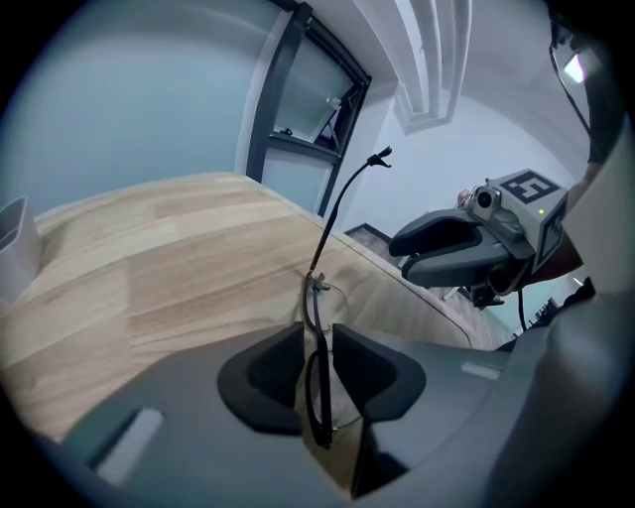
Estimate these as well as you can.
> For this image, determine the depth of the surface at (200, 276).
12.8 centimetres
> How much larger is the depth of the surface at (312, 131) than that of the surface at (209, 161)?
64.0 centimetres
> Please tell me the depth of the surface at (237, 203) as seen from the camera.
27.7 centimetres
